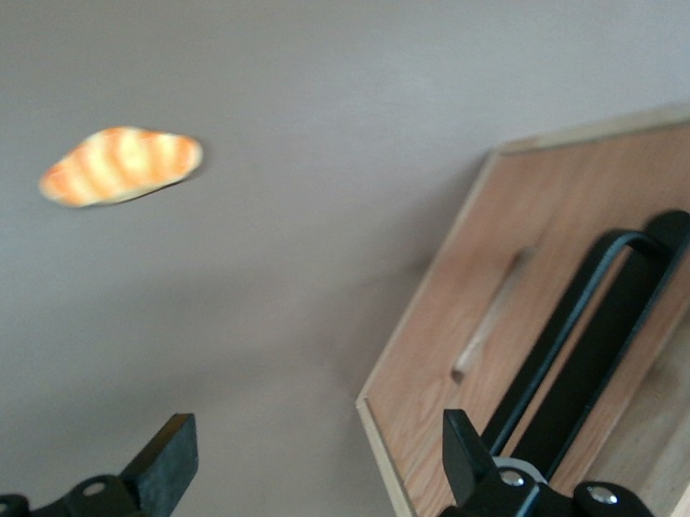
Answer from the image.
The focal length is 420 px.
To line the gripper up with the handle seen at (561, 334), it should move 11.9 centimeters to the right and 1.0 centimeters up.
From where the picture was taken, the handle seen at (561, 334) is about 20.8 centimeters away.
